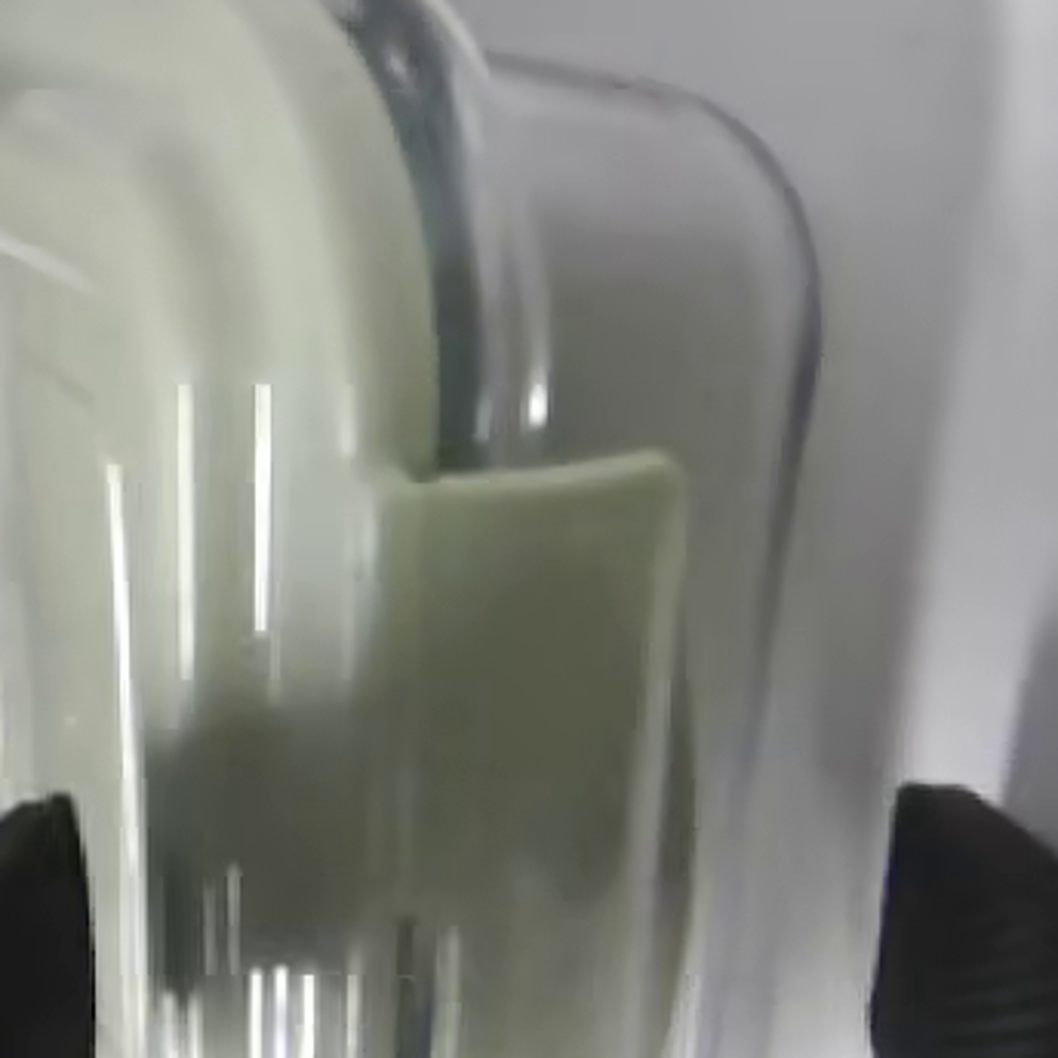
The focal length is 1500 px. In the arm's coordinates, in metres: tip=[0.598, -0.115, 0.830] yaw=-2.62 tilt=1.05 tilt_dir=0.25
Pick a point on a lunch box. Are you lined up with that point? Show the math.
Lunch box: at (339, 665)
Going straight down, the gripper lands at: (481, 891)
Error right in the image ≈ 0.009 m (as if seen from straight overhead; perspective puts the point's pixel left of the landing spot)
Error up in the image ≈ 0.024 m
Image right, in the arm's axes = (cos(yaw), sin(yaw)) = (cos(-2.62), sin(-2.62)) = (-0.867, -0.498)
Image up, in the arm's axes = (-sin(yaw), cos(yaw)) = (0.498, -0.867)
Move = error right × image right + error up × image up = 0.009 × (-0.867, -0.498) + 0.024 × (0.498, -0.867) = (0.004, -0.025) m
Target = tip + move = (0.598, -0.115) + (0.004, -0.025) = (0.602, -0.140) m
Length of the move = √(0.004² + (-0.025)²) = 0.025 m
Lined up (within 0.02 m)? 0.025 ≥ 0.02, so no
